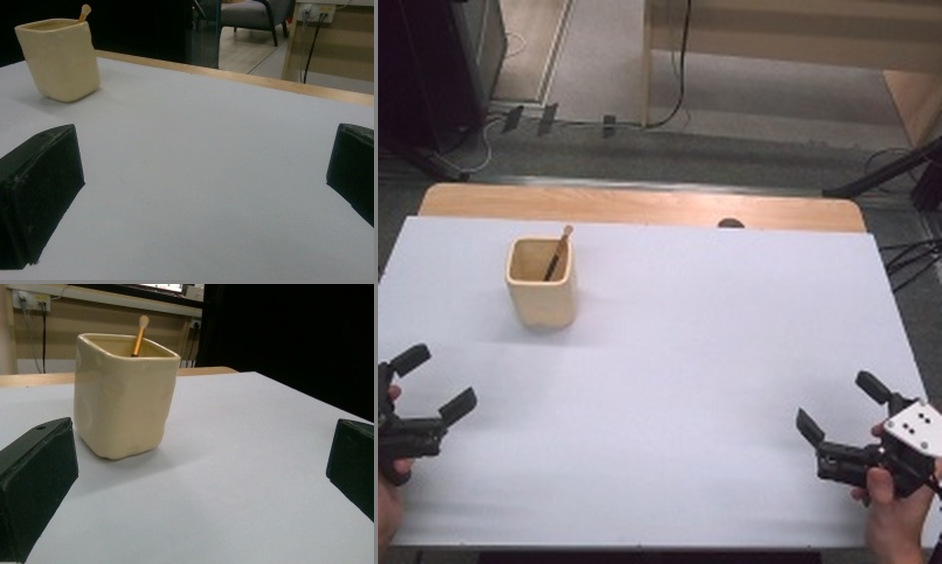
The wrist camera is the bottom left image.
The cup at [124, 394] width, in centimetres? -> Looks like 9.7 centimetres.
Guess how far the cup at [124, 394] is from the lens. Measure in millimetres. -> It's roughly 221 millimetres from the lens.
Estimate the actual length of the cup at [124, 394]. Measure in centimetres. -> 13.6 centimetres or so.
